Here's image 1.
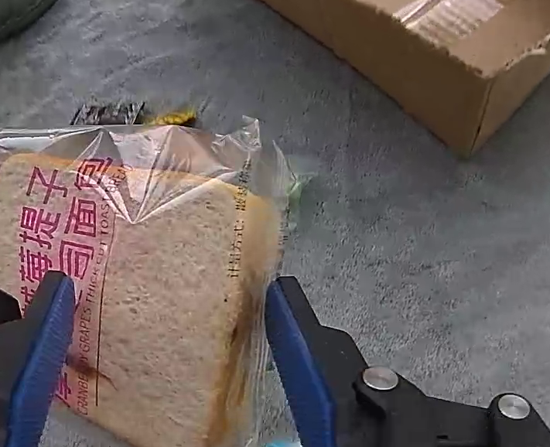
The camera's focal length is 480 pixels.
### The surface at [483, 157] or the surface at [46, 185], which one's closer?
surface at [46, 185]

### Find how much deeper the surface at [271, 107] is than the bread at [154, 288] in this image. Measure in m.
0.149

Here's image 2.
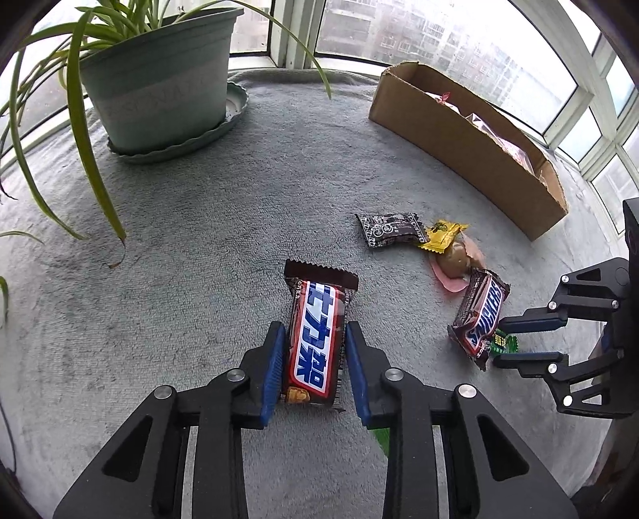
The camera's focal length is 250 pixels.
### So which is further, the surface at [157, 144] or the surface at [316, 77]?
surface at [316, 77]

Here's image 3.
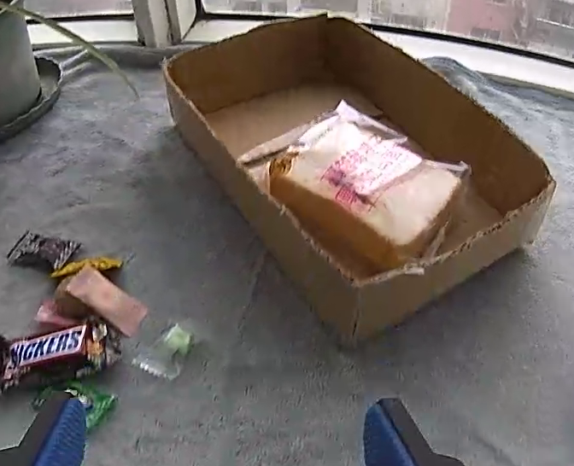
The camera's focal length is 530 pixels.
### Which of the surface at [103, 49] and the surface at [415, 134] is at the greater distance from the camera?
surface at [103, 49]

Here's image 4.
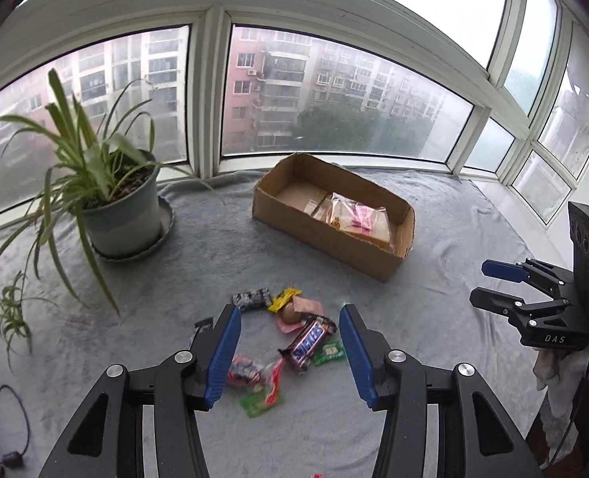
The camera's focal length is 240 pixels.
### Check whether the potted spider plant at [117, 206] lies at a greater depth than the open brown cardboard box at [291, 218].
no

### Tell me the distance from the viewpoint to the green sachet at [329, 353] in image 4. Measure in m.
0.266

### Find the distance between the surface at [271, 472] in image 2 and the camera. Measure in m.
0.091

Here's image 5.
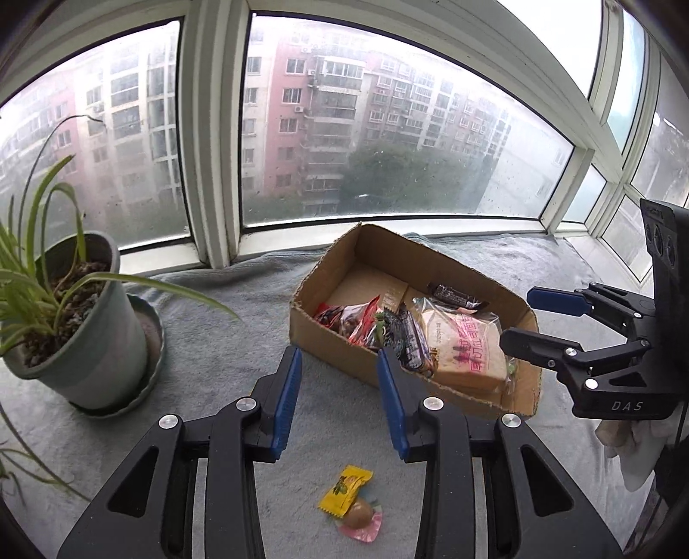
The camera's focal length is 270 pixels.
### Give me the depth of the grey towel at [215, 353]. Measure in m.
0.236

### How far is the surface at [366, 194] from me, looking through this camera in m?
0.378

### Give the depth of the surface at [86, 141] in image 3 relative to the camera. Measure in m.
0.420

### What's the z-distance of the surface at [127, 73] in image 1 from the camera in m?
0.295

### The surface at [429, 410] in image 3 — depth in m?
0.263

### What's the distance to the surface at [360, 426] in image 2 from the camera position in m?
0.108

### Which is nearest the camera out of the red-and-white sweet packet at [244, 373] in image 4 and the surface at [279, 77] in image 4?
red-and-white sweet packet at [244, 373] in image 4

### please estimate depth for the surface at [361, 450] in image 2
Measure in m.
0.102

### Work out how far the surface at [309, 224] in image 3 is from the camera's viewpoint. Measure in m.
0.331

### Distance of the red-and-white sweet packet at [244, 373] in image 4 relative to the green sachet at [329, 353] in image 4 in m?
0.106

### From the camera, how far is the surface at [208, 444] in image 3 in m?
0.251

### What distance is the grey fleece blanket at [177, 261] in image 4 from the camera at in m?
0.317

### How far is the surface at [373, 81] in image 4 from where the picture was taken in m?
0.458

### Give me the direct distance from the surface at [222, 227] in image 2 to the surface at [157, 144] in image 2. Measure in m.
0.100

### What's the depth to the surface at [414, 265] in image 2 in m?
0.158

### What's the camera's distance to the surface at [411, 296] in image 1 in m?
0.207

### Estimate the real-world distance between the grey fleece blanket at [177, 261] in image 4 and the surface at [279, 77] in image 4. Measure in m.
0.377

